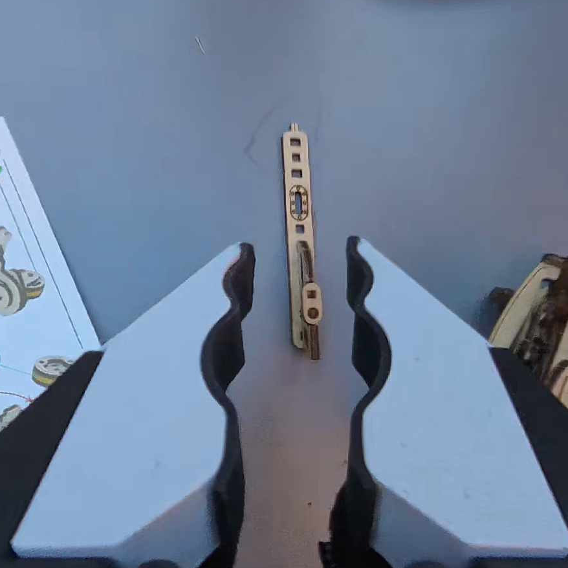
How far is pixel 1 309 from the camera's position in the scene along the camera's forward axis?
0.168 metres

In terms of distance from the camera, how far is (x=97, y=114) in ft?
0.606

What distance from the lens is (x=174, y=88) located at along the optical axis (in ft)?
0.632

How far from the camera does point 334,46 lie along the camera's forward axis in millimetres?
210

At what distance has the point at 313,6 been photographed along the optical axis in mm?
211

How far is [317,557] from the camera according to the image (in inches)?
7.15

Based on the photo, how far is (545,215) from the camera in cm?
22.3

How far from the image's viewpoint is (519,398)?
82 mm

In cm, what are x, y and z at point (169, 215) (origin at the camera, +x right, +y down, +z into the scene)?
(-4.0, -2.4, 18.6)

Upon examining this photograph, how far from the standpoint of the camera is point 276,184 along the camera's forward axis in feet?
0.645
